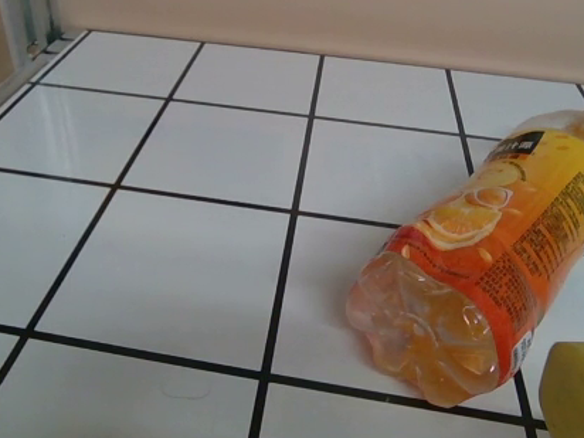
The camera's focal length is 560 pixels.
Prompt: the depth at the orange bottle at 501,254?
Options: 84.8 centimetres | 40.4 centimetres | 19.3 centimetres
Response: 19.3 centimetres

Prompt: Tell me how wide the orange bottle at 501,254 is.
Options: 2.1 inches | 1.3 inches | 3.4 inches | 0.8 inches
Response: 2.1 inches

